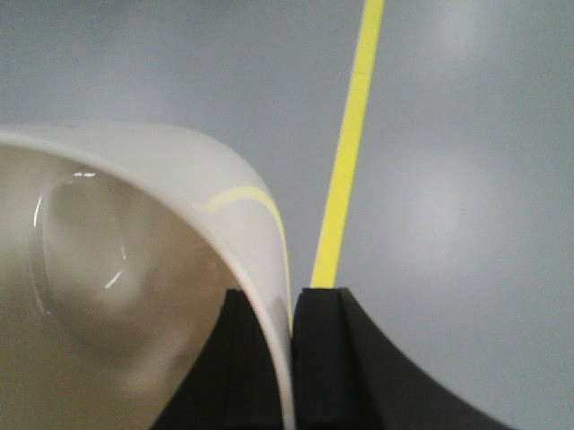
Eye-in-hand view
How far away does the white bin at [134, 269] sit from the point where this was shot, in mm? About 189 millimetres from the camera.
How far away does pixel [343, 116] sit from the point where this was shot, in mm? About 1300 millimetres from the camera.
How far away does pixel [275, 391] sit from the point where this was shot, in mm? About 81 millimetres from the camera.
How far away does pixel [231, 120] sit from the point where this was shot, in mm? About 1315 millimetres from the camera.
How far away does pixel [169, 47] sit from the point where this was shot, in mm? About 1458 millimetres from the camera.
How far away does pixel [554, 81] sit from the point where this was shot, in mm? About 1312 millimetres from the camera.
